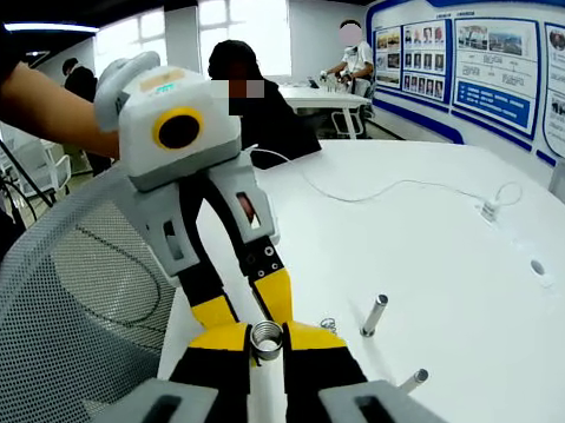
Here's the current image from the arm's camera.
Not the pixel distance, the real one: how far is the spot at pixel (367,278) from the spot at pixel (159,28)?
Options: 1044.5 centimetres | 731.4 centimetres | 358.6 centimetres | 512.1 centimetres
512.1 centimetres
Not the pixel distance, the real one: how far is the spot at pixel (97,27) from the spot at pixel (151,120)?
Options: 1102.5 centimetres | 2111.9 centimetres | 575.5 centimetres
575.5 centimetres
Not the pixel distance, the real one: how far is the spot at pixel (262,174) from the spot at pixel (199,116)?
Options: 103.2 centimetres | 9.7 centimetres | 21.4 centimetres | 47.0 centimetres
47.0 centimetres
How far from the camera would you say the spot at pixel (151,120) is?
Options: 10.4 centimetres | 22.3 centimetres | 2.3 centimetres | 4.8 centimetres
10.4 centimetres
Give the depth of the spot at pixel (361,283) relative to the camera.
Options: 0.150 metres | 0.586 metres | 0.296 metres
0.296 metres
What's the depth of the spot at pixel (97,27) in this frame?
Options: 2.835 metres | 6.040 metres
2.835 metres
